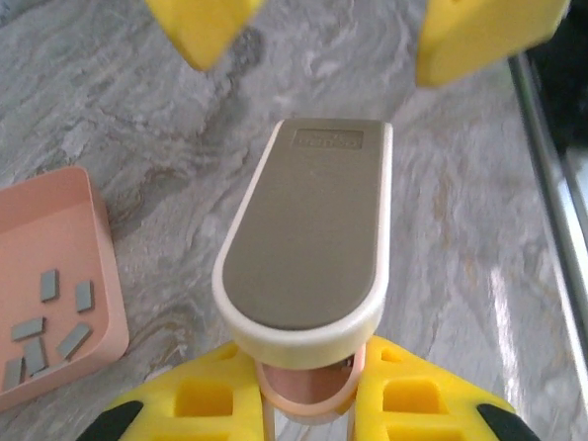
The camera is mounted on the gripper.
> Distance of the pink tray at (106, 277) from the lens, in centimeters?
Approximately 29.0 cm.
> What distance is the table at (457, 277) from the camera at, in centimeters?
Roughly 30.0 cm from the viewpoint.
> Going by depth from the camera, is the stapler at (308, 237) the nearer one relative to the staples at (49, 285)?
Yes
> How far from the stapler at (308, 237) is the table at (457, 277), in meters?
That's roughly 0.271 m.
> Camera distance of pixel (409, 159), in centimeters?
Roughly 36.6 cm from the viewpoint.
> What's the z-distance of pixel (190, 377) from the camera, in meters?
Around 0.072 m.
